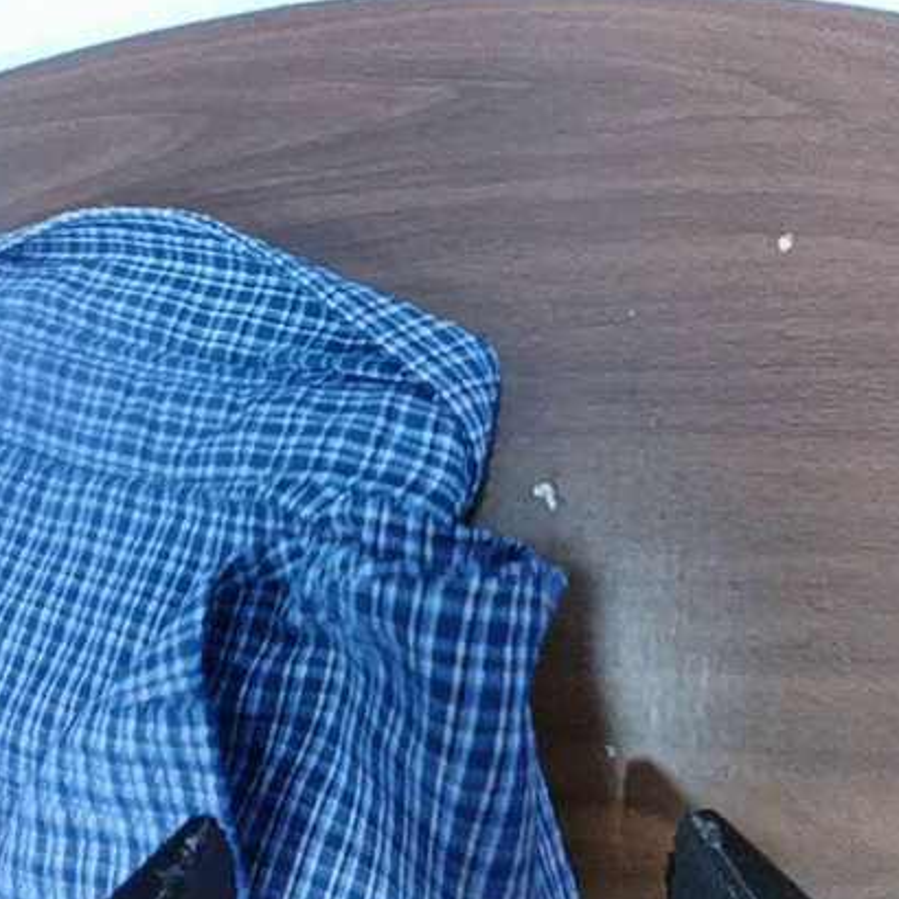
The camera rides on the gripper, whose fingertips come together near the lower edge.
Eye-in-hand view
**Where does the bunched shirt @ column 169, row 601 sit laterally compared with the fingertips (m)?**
left by 0.058

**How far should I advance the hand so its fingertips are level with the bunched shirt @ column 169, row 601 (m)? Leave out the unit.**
0.059

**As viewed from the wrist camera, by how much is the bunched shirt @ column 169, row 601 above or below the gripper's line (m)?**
up by 0.002

